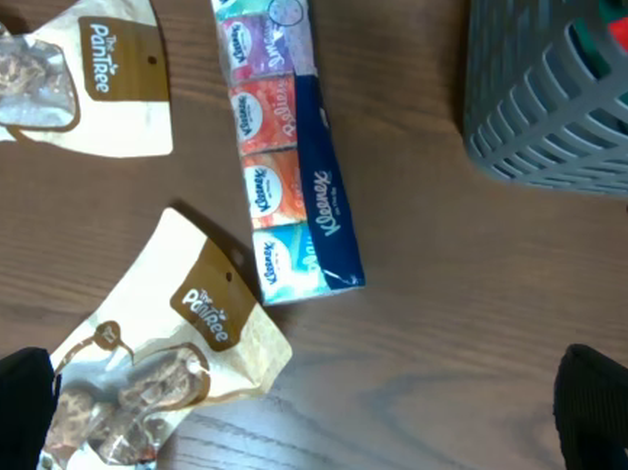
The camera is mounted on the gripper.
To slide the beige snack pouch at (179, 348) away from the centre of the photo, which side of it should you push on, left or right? Right
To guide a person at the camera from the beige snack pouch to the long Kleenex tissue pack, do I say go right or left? Right
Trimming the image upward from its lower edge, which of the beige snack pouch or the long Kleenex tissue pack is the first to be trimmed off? The beige snack pouch
